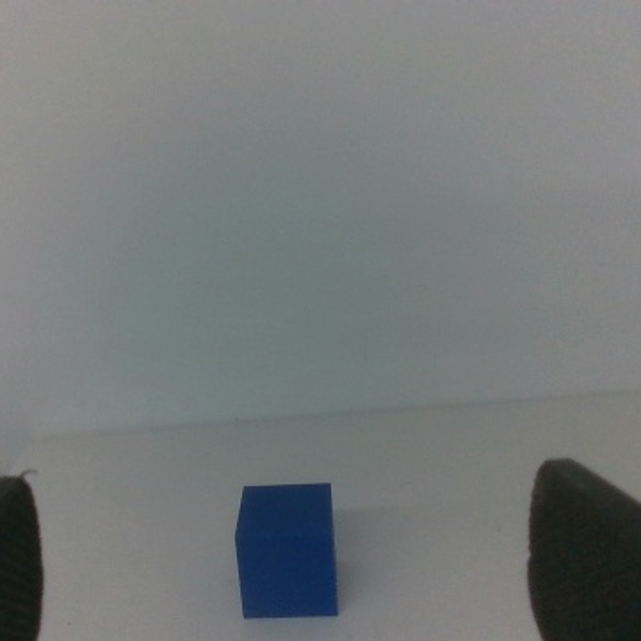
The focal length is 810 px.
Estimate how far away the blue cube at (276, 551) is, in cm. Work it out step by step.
True size: about 5.0 cm
Edges: (235, 553), (333, 549)
Apparent size = sqrt((333 - 235)^2 + (553 - 549)^2) = 98 px
Distance = focal length * true size / apparent size = 810 * 5.0 / 98 = 41.3 cm
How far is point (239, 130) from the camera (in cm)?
58.6
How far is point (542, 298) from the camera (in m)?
0.628
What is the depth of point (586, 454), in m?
0.568
